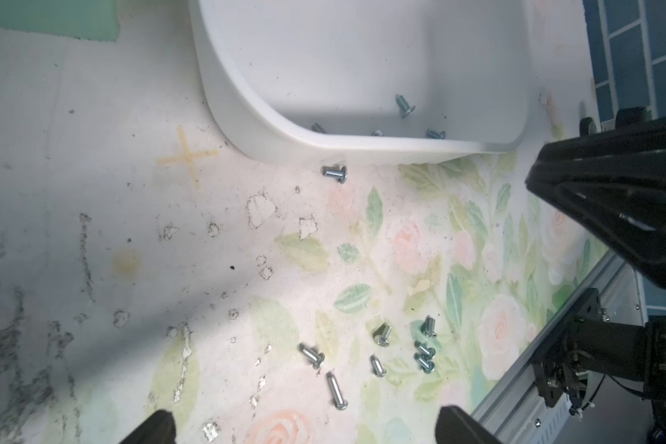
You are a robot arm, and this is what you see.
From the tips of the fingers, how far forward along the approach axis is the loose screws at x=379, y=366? Roughly 9cm.
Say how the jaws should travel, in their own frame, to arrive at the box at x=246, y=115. Move the gripper 3cm left, 8cm up and 7cm forward.
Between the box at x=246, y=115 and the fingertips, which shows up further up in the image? In the image, the box at x=246, y=115 appears further up.
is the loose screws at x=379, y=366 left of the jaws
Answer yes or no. no
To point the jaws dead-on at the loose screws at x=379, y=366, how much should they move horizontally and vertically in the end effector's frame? The alignment correction needed for the loose screws at x=379, y=366 in the tool frame is 6cm right and 8cm down.
